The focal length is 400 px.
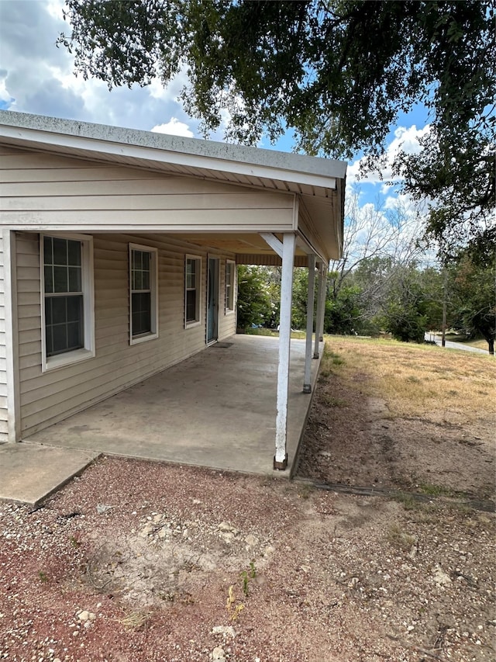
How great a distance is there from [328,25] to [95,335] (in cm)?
481

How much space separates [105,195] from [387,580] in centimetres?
366

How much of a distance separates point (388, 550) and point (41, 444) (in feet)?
10.5

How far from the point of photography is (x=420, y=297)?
22.4 meters

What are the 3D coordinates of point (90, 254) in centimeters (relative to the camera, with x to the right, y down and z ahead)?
(-190, -92, 480)

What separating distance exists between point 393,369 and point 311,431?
16.2 feet

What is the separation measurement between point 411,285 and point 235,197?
71.7 feet

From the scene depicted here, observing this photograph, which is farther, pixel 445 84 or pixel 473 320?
pixel 473 320

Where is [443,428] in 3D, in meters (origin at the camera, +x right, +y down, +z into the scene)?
(2.62, 1.31, 5.34)

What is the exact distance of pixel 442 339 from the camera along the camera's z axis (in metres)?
24.8

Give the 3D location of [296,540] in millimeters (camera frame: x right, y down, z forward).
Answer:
(321, 1387, 2645)

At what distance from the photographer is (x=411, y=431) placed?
5.17m

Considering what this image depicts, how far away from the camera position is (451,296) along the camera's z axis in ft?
84.9

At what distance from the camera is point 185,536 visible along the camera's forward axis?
2.63 metres

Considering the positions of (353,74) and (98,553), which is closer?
(98,553)

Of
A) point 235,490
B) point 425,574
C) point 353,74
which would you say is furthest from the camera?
point 353,74

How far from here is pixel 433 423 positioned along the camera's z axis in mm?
5551

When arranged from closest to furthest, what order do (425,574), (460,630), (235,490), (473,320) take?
(460,630) → (425,574) → (235,490) → (473,320)

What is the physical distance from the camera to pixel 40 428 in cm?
420

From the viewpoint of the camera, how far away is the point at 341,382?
775 centimetres

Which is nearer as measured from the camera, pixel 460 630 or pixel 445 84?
pixel 460 630

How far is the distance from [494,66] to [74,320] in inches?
202

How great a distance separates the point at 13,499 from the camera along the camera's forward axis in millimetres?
2893
